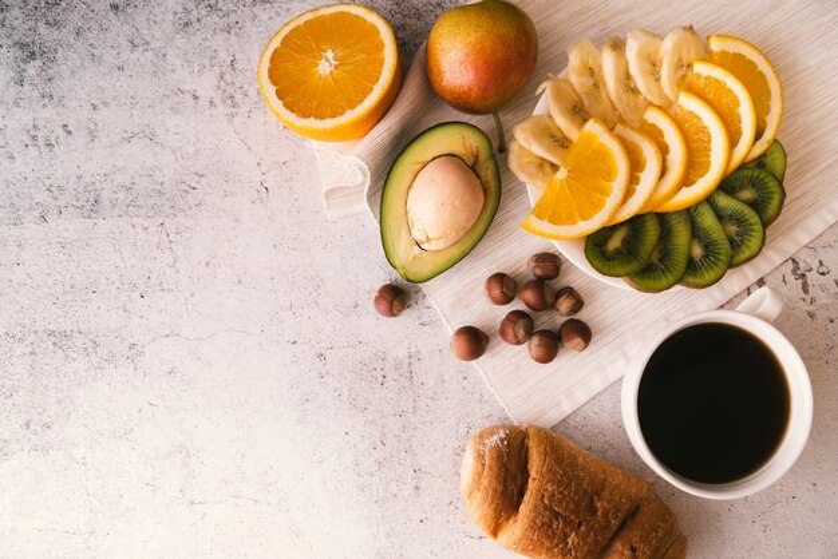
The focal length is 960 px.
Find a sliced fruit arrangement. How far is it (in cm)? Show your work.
Position in the image: (664, 159)
Edge pixels: (528, 183), (779, 125)
Apparent span = sqrt((779 - 528)^2 + (183 - 125)^2) = 258 px
True span ≈ 14.6 cm
Distance from the camera = focal length * true span / apparent span = 960 * 14.6 / 258 = 54.3 cm
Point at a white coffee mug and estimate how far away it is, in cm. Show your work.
Position in the image: (795, 381)
Edge pixels: (688, 491), (777, 296)
Apparent span = sqrt((777 - 688)^2 + (491 - 296)^2) = 214 px
True span ≈ 11.9 cm
Distance from the camera = focal length * true span / apparent span = 960 * 11.9 / 214 = 53.4 cm
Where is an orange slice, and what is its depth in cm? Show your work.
Position in the image: (754, 83)
Edge pixels: (728, 35), (775, 137)
Apparent span = sqrt((775 - 728)^2 + (137 - 35)^2) = 112 px
True span ≈ 6.3 cm
Distance from the camera = focal length * true span / apparent span = 960 * 6.3 / 112 = 54.0 cm
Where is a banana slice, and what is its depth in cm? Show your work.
Position in the image: (621, 82)
Edge pixels: (608, 38), (636, 125)
Apparent span = sqrt((636 - 608)^2 + (125 - 38)^2) = 91 px
True span ≈ 5.2 cm
Distance from the camera = focal length * true span / apparent span = 960 * 5.2 / 91 = 54.9 cm
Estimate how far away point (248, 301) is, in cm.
62.5
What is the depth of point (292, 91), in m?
0.57
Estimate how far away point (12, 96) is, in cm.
63.7
